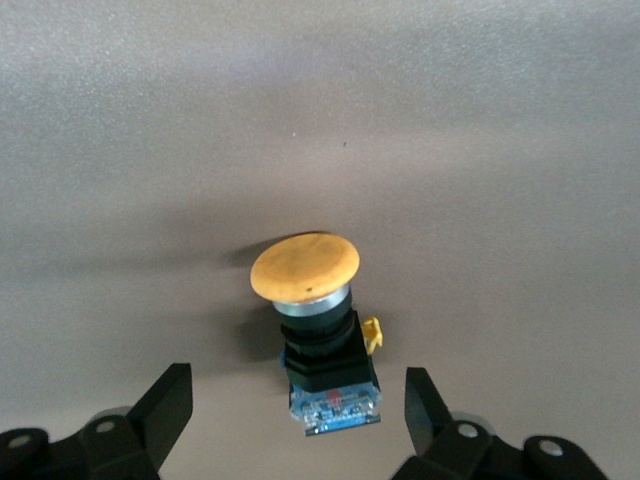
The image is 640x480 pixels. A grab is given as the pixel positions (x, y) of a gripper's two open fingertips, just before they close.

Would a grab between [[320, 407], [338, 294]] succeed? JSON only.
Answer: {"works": false, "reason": "finger_hits_object"}

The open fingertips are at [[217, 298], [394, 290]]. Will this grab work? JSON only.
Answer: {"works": true}

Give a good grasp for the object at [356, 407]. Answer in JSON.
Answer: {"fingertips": [[257, 335], [386, 313]]}

